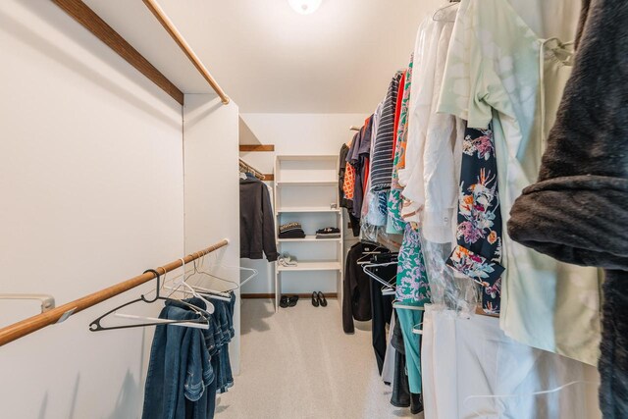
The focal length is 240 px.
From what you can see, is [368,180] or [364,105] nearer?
[368,180]

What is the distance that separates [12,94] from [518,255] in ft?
4.49

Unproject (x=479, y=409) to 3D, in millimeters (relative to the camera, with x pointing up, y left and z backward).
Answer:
(-572, -472, -680)

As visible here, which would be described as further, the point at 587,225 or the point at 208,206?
the point at 208,206

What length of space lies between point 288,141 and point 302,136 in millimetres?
171

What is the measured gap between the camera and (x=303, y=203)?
2.85 m

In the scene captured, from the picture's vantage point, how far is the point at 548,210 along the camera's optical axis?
0.33 meters

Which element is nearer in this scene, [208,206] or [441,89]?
[441,89]

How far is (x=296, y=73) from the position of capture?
6.41 feet

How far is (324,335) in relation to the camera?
6.79 ft

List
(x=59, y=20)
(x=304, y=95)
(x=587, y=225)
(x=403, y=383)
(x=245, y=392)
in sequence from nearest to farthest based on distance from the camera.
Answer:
(x=587, y=225), (x=59, y=20), (x=403, y=383), (x=245, y=392), (x=304, y=95)

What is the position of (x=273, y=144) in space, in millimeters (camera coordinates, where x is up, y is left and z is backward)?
(755, 475, -2775)

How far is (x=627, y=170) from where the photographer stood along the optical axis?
29cm

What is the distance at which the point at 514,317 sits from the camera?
550mm

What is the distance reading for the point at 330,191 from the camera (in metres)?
2.85

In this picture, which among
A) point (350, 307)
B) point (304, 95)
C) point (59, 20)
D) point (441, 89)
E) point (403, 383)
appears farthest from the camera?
point (304, 95)

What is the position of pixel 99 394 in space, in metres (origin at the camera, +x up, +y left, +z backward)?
(-0.72, 0.84, -0.93)

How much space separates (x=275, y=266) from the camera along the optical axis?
103 inches

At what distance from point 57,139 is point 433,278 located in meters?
1.34

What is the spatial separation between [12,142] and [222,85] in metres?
1.77

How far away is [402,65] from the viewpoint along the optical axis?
1791mm

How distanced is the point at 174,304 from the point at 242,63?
1724 millimetres

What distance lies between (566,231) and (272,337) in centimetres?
215
